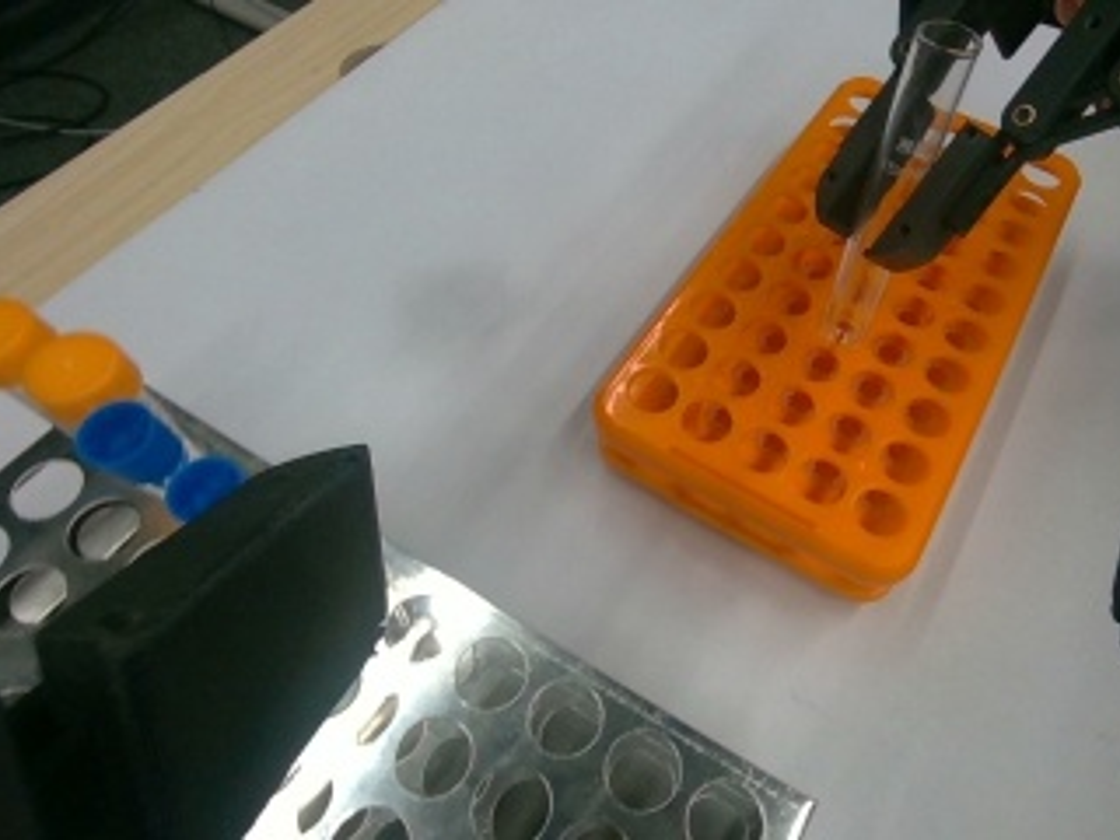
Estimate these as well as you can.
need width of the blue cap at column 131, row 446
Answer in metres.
0.020
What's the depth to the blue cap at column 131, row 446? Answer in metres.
0.167
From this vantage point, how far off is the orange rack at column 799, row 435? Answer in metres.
0.270
